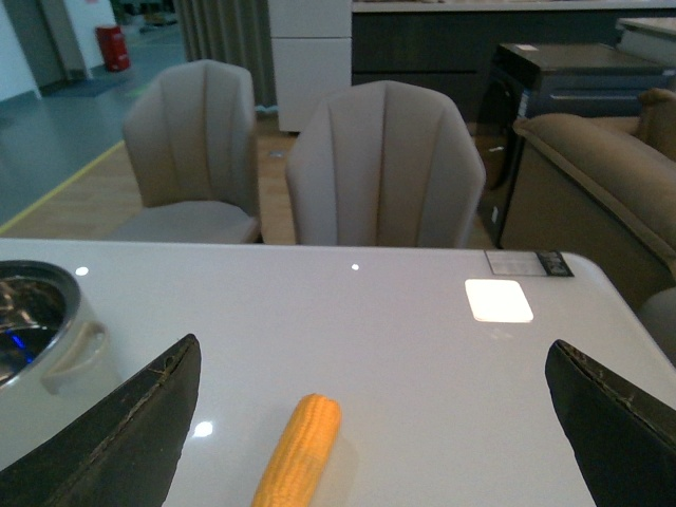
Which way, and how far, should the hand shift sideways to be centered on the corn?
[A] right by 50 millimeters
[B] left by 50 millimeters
B
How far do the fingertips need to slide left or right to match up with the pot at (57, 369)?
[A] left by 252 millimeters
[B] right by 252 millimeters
A
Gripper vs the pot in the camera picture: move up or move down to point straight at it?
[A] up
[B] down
B
